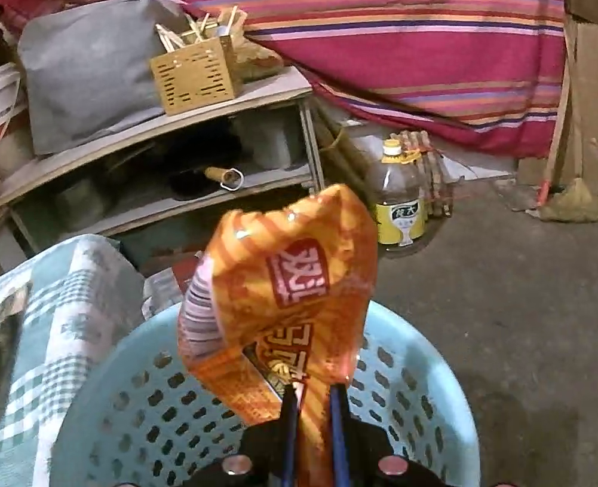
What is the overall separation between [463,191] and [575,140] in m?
0.51

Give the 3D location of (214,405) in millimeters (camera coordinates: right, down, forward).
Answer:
(-76, 141, 298)

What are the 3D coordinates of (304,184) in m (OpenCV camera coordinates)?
(0.011, -0.127, 0.785)

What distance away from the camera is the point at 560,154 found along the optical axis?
3.536ft

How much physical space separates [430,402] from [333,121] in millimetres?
982

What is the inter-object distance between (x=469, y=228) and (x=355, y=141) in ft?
1.52

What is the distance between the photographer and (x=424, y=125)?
43.64 inches

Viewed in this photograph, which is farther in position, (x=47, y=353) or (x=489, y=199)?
(x=489, y=199)

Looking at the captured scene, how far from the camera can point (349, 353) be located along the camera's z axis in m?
0.12

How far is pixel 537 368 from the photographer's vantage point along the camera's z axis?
0.67m

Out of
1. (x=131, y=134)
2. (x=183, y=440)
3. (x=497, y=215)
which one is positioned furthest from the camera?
(x=497, y=215)

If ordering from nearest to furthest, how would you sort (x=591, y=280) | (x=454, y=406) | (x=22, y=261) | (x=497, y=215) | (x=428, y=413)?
(x=454, y=406)
(x=428, y=413)
(x=22, y=261)
(x=591, y=280)
(x=497, y=215)

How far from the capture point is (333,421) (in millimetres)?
98

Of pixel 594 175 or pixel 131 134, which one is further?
pixel 594 175

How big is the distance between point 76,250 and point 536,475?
86.9 cm

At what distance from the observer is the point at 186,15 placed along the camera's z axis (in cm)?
82.1

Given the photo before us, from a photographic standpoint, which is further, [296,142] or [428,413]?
[296,142]

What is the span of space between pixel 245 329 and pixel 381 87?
1063mm

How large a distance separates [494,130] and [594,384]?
34.93 inches

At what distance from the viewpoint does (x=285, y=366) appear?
116mm

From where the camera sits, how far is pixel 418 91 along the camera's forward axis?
102.1cm

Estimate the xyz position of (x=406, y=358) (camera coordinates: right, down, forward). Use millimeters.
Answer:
(66, 69, 210)

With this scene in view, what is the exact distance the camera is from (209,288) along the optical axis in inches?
3.59
